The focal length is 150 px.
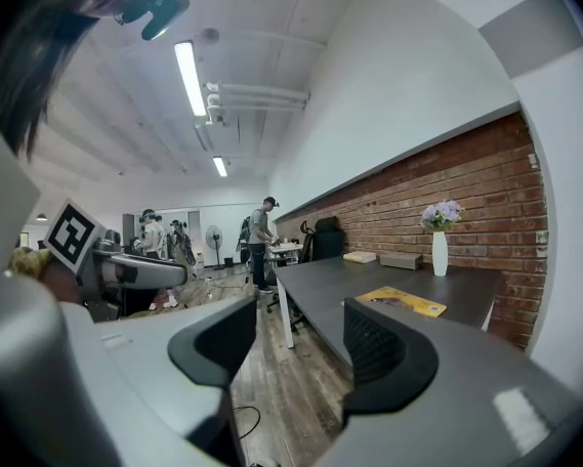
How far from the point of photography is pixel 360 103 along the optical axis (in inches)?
35.03

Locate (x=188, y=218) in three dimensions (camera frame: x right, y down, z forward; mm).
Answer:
(-3567, -472, 4772)

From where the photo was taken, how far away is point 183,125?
2380 mm

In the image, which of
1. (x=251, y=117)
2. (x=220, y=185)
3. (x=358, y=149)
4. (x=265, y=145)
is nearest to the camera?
(x=358, y=149)

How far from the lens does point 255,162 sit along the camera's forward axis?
4.197 m

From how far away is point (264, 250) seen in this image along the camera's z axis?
2.660m

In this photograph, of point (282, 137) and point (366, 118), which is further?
point (282, 137)

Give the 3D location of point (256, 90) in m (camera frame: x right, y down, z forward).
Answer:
(-0.451, -1.759, 1.454)

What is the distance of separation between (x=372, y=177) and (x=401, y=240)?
54.9cm

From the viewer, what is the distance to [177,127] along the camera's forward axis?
7.832ft

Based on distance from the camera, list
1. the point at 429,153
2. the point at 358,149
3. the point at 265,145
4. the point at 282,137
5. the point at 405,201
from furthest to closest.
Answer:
the point at 265,145 → the point at 282,137 → the point at 358,149 → the point at 405,201 → the point at 429,153

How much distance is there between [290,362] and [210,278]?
3.493 meters

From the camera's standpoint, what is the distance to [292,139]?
2.429 m

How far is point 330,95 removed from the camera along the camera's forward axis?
120.5 centimetres

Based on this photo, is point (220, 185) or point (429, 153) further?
point (220, 185)

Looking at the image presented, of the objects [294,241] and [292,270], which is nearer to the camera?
[292,270]

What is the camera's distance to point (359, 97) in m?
0.879

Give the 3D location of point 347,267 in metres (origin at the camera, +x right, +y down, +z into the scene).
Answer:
(0.389, 0.242, 1.026)

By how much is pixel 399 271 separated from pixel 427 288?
265mm

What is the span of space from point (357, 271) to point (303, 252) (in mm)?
1148

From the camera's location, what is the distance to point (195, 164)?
409.6cm

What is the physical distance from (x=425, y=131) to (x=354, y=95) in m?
0.743

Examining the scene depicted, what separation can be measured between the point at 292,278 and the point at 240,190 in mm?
4832
